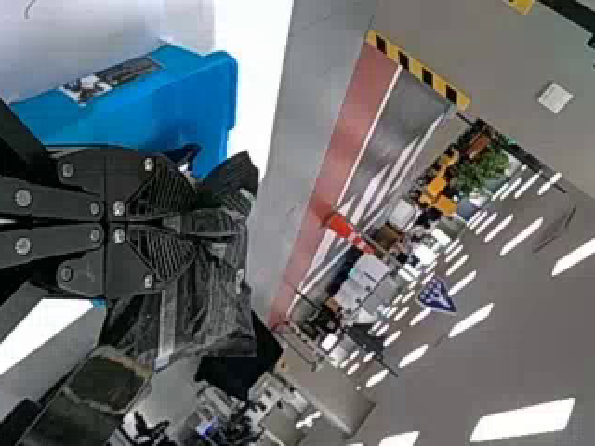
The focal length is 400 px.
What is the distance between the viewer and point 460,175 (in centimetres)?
1018.6

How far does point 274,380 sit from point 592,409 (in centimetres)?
645.7

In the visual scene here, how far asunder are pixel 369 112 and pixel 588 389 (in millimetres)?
2832

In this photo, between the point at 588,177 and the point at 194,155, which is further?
the point at 588,177

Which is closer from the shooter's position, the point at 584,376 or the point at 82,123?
the point at 82,123

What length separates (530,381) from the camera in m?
3.47

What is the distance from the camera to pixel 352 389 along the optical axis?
7.74 metres

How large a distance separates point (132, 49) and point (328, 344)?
9.65m

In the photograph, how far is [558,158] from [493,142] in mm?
8222

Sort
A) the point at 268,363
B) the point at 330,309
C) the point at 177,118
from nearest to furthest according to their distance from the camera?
the point at 177,118 → the point at 268,363 → the point at 330,309

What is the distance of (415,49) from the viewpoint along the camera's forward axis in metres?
2.40

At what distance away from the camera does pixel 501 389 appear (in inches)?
151.69

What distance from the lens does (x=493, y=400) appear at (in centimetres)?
382.1

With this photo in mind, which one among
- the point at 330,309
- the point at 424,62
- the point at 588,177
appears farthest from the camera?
the point at 330,309

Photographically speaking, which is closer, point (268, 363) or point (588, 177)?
point (588, 177)

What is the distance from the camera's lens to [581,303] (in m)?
3.67

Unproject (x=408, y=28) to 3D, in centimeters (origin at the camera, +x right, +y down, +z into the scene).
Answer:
(66.4, -116.7, 235.9)

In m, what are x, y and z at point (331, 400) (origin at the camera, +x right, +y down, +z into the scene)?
(0.656, 3.354, 7.546)

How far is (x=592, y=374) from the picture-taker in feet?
9.27

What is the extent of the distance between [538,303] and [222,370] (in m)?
3.73

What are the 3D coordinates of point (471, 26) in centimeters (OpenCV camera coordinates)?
(94.5, -106.9, 211.2)

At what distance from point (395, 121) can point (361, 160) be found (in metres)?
0.61

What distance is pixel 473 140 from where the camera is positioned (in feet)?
32.10
